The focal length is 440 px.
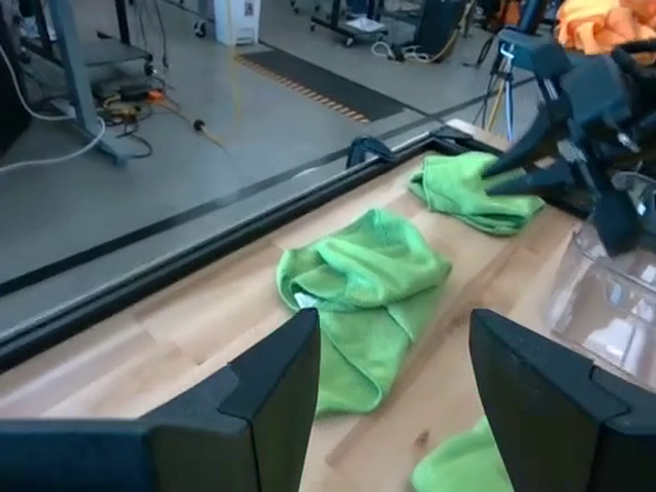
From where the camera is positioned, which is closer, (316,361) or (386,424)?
(316,361)

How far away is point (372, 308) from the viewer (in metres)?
0.430

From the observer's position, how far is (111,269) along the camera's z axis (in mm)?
1680

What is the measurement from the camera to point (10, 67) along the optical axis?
2.114 metres

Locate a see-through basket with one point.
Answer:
[653,294]

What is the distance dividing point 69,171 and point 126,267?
0.763 metres

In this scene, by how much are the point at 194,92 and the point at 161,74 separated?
0.302 m

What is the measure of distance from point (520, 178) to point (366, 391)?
226 millimetres

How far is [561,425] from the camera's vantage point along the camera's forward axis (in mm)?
65

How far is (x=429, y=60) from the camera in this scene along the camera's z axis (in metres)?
4.332

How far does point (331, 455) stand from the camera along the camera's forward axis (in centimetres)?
33.6

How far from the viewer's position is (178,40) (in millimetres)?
3842

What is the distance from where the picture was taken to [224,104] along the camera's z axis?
9.672 feet

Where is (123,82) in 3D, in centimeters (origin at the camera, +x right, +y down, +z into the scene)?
(-131.7, -105.7, 295.2)

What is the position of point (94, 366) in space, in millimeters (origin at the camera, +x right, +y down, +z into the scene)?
(-192, 100, 377)

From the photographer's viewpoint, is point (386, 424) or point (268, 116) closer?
point (386, 424)

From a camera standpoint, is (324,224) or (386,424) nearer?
(386,424)

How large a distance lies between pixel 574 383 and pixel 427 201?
578mm
